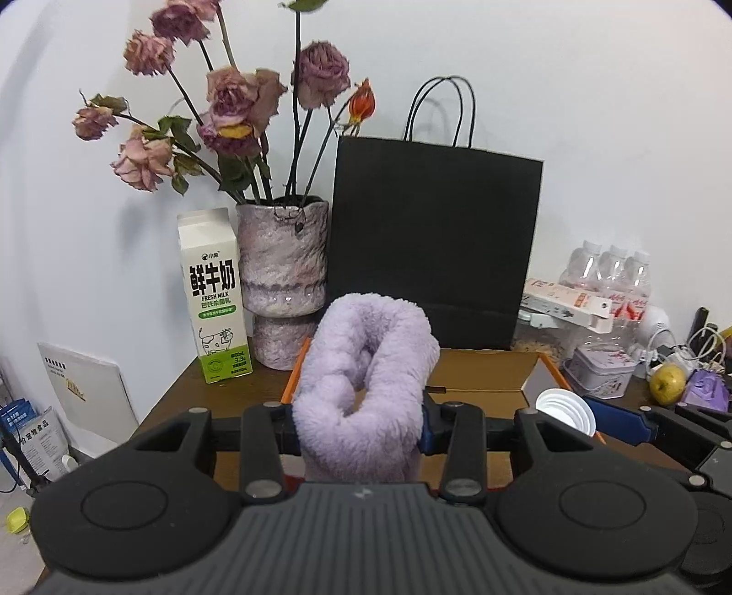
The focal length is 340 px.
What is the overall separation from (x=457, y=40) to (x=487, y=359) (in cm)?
47.8

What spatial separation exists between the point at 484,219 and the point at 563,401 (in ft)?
0.881

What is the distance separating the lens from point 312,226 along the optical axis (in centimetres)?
42.2

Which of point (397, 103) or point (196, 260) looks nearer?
point (196, 260)

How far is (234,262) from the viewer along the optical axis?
409 millimetres

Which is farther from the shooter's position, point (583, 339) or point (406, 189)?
point (583, 339)

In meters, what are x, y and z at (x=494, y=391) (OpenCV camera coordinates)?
(0.190, 0.126, 0.465)

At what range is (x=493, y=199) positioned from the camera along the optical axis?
0.373 m

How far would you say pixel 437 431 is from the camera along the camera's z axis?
0.100m

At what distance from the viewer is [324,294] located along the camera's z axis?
46.6 centimetres

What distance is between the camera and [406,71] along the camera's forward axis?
41.7 centimetres

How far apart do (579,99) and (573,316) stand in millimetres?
355

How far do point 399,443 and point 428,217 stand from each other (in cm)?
34.0

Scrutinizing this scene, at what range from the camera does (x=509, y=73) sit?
0.399 m

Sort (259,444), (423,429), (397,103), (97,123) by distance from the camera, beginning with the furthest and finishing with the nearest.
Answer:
(397,103)
(97,123)
(423,429)
(259,444)

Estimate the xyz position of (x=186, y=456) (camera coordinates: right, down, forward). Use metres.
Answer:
(-0.043, 0.036, 0.068)

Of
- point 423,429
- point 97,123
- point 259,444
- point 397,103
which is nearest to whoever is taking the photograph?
point 259,444

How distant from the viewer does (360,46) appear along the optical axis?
0.406 meters

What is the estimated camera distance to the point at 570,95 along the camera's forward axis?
1.303 ft

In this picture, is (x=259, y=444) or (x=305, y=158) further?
(x=305, y=158)

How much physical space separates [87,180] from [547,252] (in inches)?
35.81

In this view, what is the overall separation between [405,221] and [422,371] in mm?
308

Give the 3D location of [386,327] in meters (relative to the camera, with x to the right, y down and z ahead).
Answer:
(0.009, 0.010, 0.144)
